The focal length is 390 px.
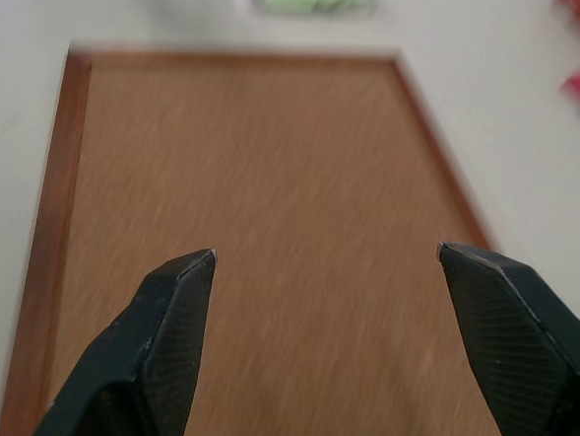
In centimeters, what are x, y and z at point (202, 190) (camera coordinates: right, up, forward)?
(-5.8, 1.8, 25.8)

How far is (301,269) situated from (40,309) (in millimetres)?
142

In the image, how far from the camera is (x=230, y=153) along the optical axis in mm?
282

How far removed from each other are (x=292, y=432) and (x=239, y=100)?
0.796ft

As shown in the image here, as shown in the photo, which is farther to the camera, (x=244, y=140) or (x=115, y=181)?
(x=244, y=140)

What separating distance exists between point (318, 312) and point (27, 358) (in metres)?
0.148

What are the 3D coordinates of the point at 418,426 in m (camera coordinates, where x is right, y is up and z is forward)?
(0.065, -0.106, 0.195)

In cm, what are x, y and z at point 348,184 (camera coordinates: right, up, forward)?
(4.3, 2.4, 28.5)

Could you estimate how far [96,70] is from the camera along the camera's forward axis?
12.14 inches

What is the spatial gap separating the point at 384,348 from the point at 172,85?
25.2cm

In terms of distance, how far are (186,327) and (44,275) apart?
17.3cm

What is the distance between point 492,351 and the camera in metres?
0.076

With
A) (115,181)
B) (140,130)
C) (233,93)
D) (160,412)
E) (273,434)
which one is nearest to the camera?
(160,412)

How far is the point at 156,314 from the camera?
67mm

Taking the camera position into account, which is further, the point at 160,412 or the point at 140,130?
the point at 140,130

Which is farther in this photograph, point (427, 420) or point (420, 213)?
point (420, 213)

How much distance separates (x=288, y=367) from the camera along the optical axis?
20.3 cm

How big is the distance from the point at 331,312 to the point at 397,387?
53mm

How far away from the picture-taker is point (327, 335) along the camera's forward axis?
0.216 meters

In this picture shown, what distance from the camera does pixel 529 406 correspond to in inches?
2.58

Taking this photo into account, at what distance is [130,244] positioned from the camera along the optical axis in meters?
0.227

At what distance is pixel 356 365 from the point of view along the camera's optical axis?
0.687ft

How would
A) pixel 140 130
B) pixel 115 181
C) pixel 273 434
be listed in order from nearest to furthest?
pixel 273 434
pixel 115 181
pixel 140 130
